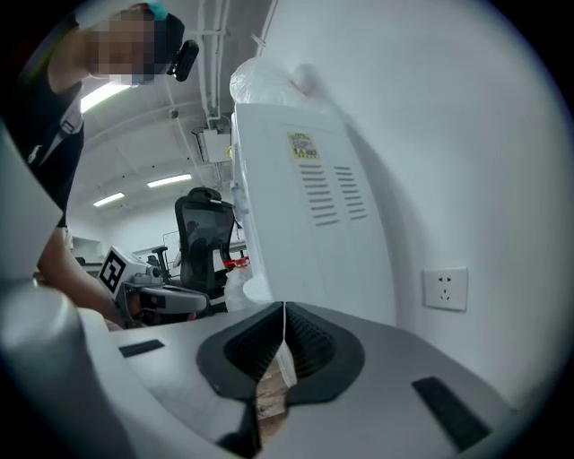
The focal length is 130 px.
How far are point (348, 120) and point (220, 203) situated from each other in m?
0.96

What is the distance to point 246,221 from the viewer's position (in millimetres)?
426

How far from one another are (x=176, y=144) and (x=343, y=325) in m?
4.16

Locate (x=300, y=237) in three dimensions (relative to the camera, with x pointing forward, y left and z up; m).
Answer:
(0.202, -0.020, -0.004)

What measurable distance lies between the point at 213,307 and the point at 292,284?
4.000 feet

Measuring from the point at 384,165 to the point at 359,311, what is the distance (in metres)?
0.31

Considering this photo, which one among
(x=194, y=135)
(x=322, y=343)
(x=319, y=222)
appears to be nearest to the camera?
(x=322, y=343)

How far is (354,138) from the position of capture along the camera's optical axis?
0.29m

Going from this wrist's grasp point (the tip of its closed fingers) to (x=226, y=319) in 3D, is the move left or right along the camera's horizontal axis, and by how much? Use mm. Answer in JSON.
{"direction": "left", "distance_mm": 30}

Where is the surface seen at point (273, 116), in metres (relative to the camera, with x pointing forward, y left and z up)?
(0.223, 0.027, 0.237)

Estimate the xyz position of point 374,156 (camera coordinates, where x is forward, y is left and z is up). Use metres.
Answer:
(0.259, -0.203, 0.182)

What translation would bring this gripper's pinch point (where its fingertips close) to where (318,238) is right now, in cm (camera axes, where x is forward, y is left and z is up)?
(10.6, -5.7, 4.7)

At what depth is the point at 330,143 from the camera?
0.856 feet

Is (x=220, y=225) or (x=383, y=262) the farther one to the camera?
(x=220, y=225)

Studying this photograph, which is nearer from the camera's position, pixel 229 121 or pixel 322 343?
pixel 322 343

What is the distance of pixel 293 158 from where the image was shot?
8.68 inches

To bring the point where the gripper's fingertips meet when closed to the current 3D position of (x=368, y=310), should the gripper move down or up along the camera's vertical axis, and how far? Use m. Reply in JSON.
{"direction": "down", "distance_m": 0.100}

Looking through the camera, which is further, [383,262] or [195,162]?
[195,162]

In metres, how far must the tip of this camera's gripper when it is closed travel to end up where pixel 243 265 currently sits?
0.68

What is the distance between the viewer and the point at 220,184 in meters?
4.17

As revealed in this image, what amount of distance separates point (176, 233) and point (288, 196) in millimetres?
4683

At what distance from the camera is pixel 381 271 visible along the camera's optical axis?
254mm

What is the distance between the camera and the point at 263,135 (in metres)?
0.21

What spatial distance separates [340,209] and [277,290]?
17.6 cm

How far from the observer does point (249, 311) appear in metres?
0.09

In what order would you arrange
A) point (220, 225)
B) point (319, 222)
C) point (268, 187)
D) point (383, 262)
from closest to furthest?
point (268, 187) < point (319, 222) < point (383, 262) < point (220, 225)

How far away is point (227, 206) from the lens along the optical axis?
1.03 metres
